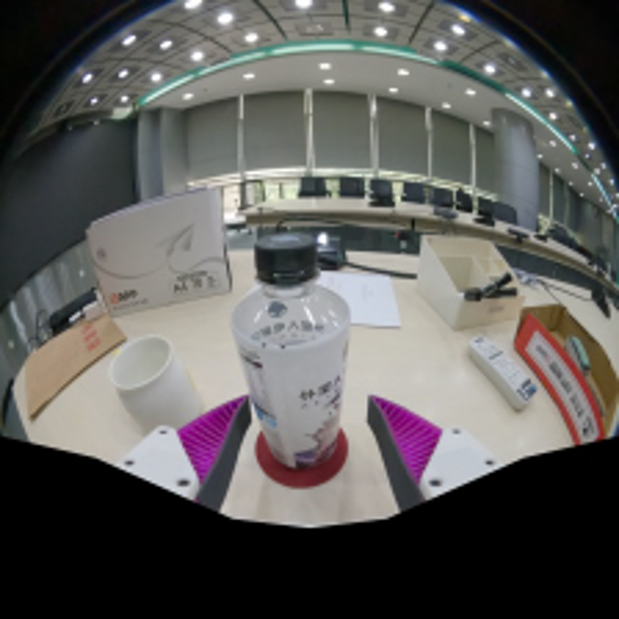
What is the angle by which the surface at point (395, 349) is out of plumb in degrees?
90
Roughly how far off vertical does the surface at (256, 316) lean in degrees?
59
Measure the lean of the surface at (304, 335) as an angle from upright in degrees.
51
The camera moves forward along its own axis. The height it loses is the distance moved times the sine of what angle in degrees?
31
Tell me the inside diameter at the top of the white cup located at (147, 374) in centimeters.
7.8
